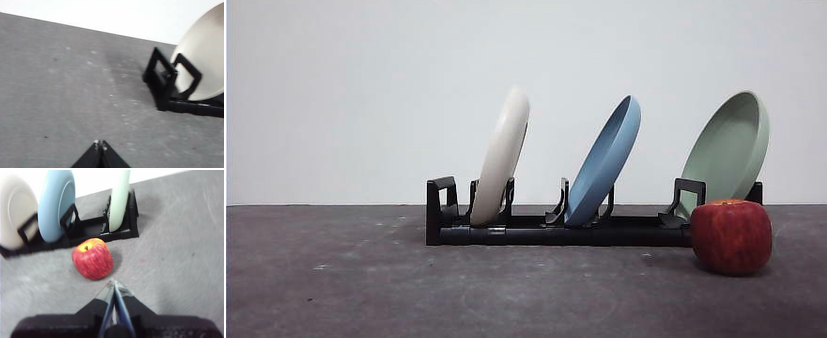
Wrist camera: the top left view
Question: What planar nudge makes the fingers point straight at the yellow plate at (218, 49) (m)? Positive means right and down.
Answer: 0.229, -0.006

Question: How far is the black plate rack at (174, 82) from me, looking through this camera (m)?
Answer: 0.411

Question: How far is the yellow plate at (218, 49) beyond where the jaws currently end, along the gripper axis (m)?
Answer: 0.349

